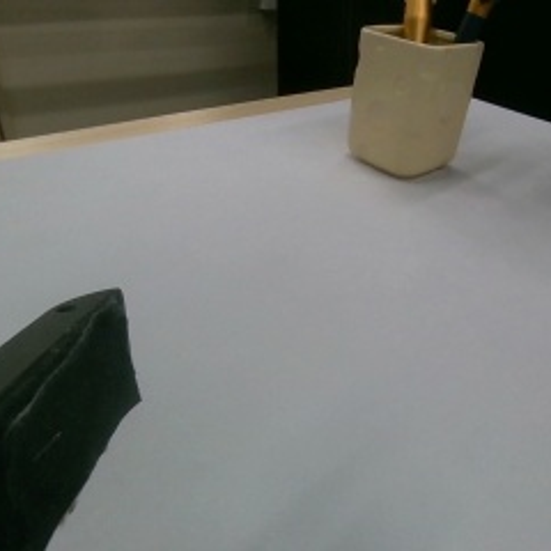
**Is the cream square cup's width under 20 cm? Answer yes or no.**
yes

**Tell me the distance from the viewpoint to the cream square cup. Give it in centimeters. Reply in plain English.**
The cream square cup is at a depth of 38.1 cm.

